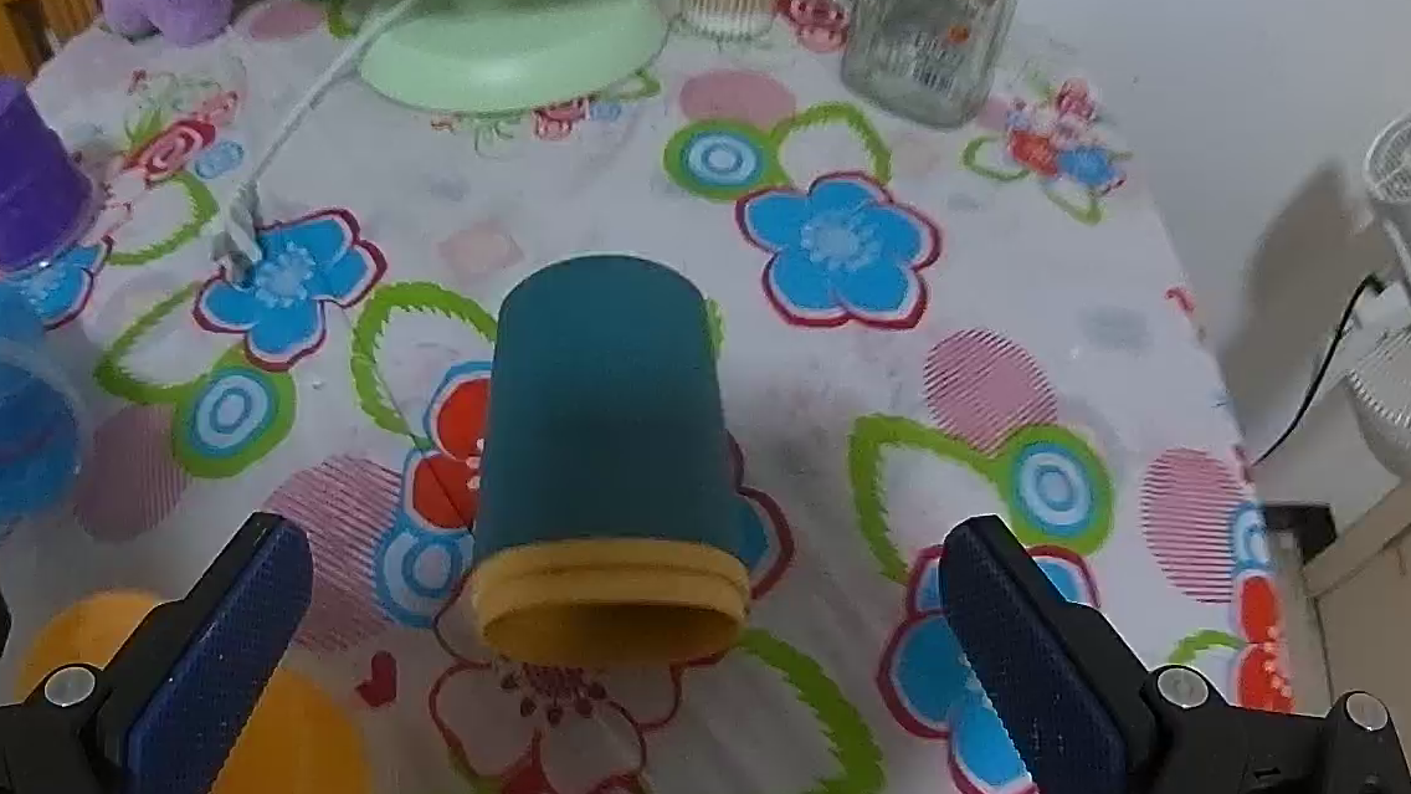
Find the true width of the teal cup at (600,424). Reply in plain English. About 6.4 cm across.
Give the depth of the tabletop at (880,250) relative to the camera. Reply in plain English. I'd estimate 29.7 cm.
Give the true size of the teal cup at (600,424) along its longest axis. Reply in plain English. Around 11.5 cm long.
